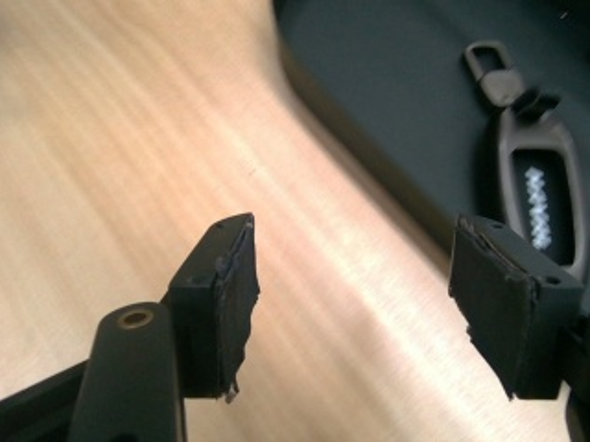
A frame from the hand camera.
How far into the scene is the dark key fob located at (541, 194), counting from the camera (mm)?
166 millimetres.
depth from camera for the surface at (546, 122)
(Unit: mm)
172 millimetres.
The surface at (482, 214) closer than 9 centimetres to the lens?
Nope.
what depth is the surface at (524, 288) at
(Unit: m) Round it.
0.07 metres.
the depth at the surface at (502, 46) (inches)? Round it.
8 inches.
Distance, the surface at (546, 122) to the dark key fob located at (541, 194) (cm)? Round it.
3 centimetres.
